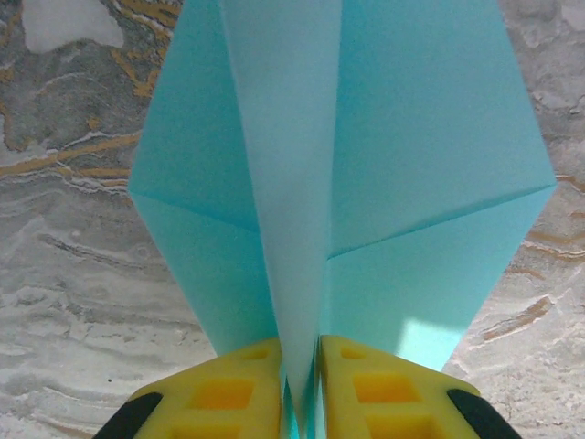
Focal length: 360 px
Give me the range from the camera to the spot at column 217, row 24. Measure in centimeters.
8.1 centimeters
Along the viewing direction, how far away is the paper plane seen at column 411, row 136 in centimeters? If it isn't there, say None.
8.8 centimeters
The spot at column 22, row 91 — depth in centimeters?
8.4 centimeters
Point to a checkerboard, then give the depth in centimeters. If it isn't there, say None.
None
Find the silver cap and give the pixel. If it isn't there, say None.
None
